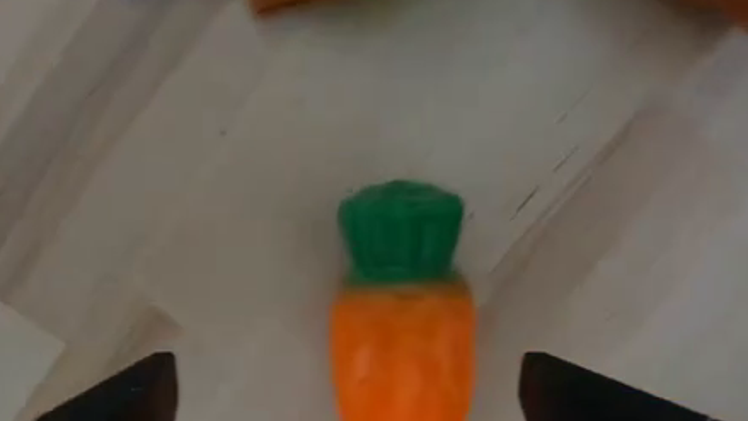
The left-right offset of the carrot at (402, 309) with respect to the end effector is 1.5 centimeters right.
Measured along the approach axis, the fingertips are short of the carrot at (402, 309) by 3.0 centimeters.
